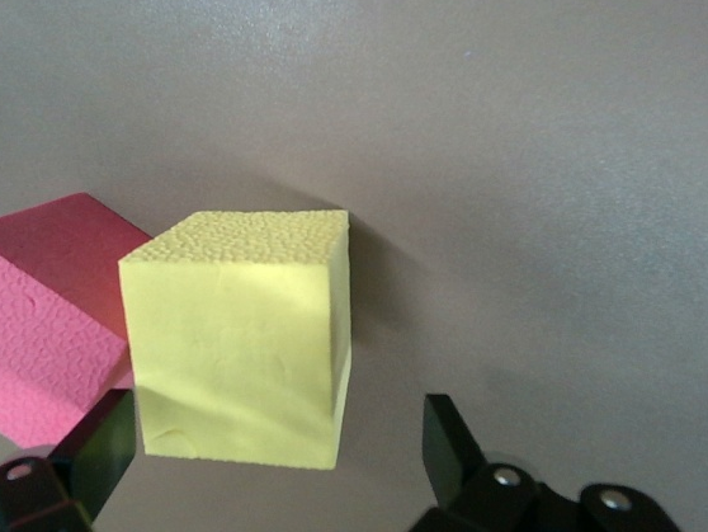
Input: If the pink cube at <23, 323> is the target, is a leftward correction in the camera view the wrong move?
Output: No
Input: Setting something down next to the yellow block at <240, 342> but not between the pink cube at <23, 323> and the yellow block at <240, 342>, which side of the yellow block at <240, 342> should it go, right or left?
Output: Right
Input: To get the yellow block at <240, 342> out of the picture by the longest sideways route, do I slide it right or left?
Output: Right
